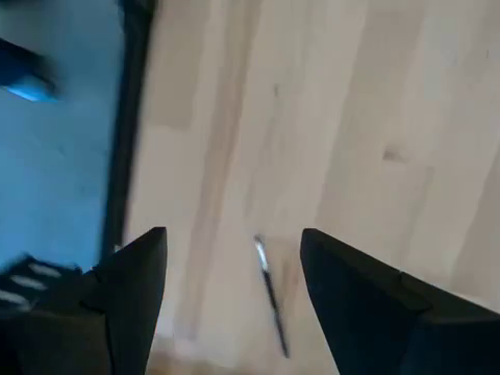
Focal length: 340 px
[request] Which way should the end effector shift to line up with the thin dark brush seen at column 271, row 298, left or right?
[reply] Right
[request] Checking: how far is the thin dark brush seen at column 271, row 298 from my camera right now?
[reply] 14.1 inches
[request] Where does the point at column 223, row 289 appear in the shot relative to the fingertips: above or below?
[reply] Below
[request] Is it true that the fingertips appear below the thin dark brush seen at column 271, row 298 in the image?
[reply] No
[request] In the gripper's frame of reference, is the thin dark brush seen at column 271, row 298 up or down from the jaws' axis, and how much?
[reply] Down 7.2 inches
